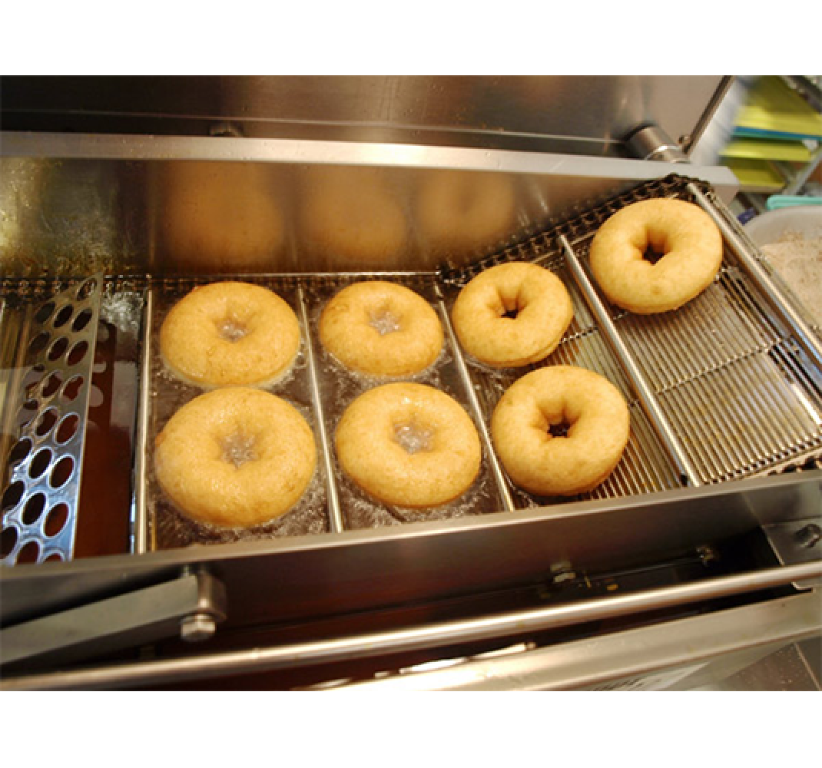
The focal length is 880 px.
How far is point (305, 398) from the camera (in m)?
0.57
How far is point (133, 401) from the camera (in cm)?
55.1
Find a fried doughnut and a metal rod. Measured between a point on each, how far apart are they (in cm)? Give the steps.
Fried doughnut: pixel (236, 458), depth: about 53.4 cm
Metal rod: pixel (141, 435), depth: about 52.4 cm
Offset in the image plane: about 5.6 cm
Depth offset = 53.4 - 52.4 = 1.0 cm
Total distance = sqrt(offset in the image plane^2 + depth offset^2) = sqrt(5.6^2 + 1.0^2) = 5.7 cm
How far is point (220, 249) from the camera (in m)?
0.59
